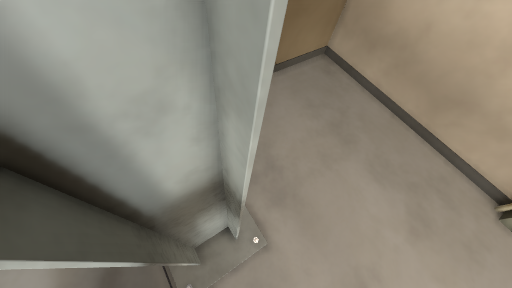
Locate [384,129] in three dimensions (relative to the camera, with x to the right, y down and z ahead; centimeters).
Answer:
(104.9, -11.8, 167.0)

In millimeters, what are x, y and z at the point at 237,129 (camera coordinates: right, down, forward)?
(-22, -17, 245)

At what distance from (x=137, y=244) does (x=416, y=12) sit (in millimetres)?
1931

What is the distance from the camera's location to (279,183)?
4.409 feet

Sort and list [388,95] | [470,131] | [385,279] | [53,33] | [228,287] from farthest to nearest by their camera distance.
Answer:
[388,95], [470,131], [385,279], [228,287], [53,33]

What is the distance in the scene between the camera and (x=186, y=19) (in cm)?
17.1

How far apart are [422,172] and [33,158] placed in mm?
1944

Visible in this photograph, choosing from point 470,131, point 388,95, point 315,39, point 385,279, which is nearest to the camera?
point 385,279

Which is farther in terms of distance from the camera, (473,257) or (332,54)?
(332,54)

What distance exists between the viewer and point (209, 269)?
1.049m

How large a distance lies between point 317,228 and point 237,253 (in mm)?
491

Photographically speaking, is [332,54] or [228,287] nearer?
[228,287]

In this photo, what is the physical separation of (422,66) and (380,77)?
311 millimetres

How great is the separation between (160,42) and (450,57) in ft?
5.945

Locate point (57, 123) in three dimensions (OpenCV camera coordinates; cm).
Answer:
(-17.2, -1.8, 17.7)

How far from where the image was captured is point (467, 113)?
4.471 feet

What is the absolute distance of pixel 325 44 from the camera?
79.58 inches

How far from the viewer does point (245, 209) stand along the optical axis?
3.998ft

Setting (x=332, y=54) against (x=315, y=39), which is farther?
(x=332, y=54)

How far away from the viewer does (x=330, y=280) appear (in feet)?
3.593

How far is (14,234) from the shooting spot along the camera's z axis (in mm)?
160

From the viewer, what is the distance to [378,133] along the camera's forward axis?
5.390ft

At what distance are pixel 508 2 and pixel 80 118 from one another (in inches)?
71.29
